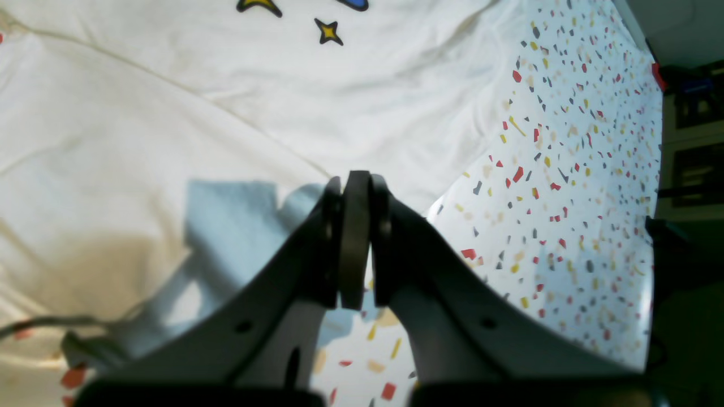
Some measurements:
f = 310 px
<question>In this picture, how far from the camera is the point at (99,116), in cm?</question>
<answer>14 cm.</answer>
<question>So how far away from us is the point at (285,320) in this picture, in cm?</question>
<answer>6 cm.</answer>
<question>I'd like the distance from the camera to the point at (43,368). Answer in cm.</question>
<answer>12 cm.</answer>
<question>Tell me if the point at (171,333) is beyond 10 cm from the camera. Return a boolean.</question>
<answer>True</answer>
